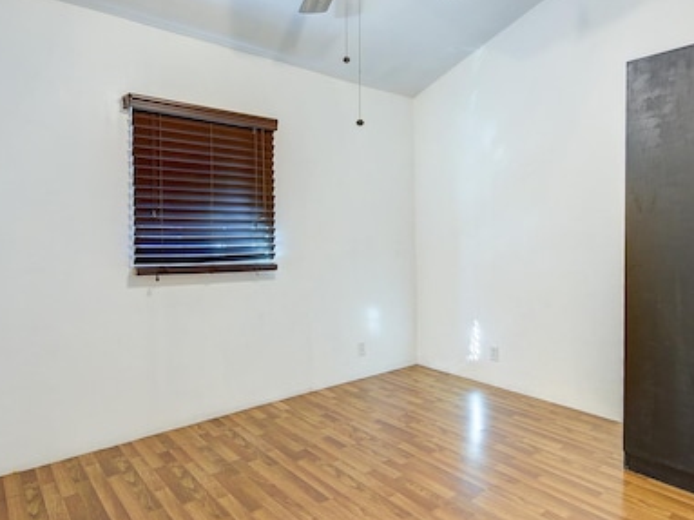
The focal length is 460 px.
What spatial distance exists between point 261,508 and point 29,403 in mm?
1393

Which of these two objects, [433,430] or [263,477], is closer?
[263,477]

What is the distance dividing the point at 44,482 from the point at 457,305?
3.03 m

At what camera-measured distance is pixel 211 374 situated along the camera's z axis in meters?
3.08

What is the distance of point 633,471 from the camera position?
2.30 meters

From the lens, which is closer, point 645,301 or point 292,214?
point 645,301

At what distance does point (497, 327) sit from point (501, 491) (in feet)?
5.35

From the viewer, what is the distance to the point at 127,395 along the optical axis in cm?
275

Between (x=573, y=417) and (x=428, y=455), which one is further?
(x=573, y=417)

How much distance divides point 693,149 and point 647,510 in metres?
1.60

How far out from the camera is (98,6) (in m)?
2.58

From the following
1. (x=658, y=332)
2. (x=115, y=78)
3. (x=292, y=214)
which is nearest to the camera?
(x=658, y=332)

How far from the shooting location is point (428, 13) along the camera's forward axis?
3083mm

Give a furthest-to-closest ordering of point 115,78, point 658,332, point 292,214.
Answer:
point 292,214 > point 115,78 > point 658,332

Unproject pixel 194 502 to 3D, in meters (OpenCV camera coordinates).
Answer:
(-0.69, 1.11, 2.11)

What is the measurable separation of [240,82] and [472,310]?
8.17ft

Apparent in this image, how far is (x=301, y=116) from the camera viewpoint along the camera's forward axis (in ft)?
11.4

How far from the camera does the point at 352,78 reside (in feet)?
12.2

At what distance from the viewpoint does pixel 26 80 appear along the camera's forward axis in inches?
95.1

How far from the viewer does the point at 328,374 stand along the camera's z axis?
145 inches

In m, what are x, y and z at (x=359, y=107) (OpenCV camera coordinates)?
(0.11, -1.27, 3.85)

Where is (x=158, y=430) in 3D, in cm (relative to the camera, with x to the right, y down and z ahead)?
(-117, 105, 286)

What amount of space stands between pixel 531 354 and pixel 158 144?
2927 mm
